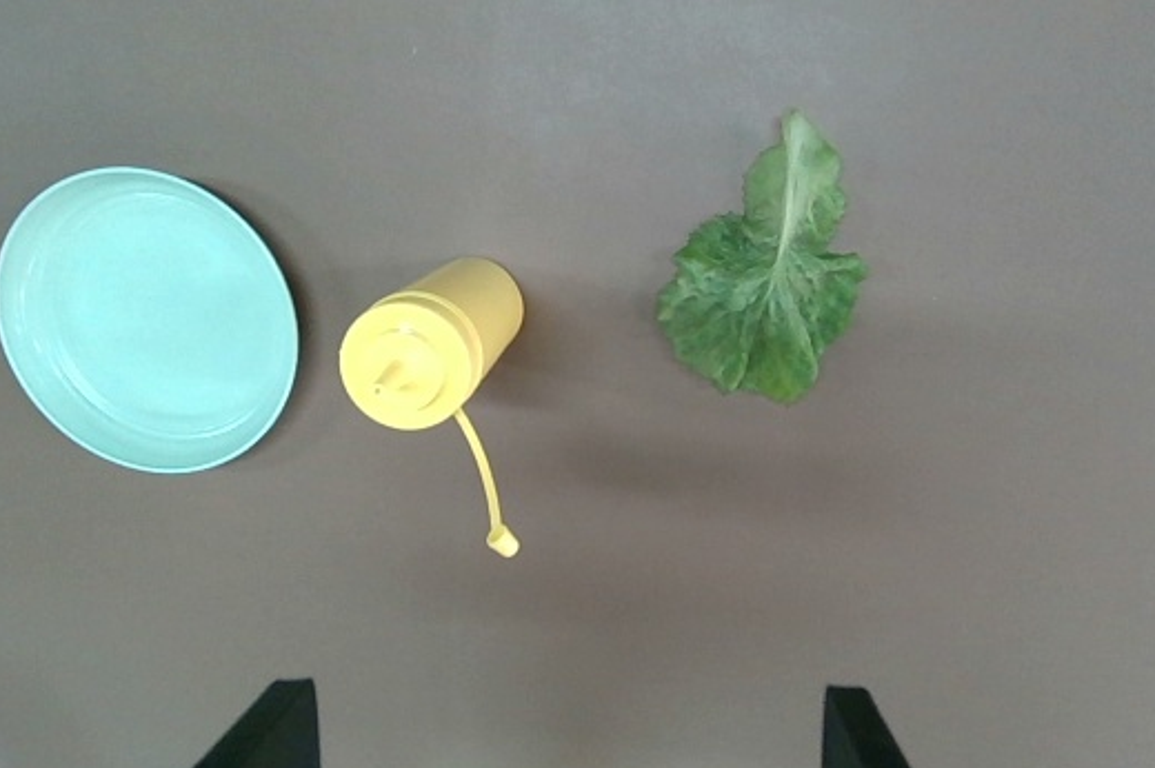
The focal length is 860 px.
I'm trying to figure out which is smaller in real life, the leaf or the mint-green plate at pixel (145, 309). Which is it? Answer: the leaf
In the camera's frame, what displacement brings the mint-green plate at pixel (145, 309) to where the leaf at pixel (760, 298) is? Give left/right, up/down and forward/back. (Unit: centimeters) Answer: right by 40 centimetres; up by 0 centimetres; back by 3 centimetres
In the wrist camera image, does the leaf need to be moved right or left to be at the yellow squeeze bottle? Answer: left
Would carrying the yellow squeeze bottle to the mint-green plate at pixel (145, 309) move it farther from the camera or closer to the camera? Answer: farther
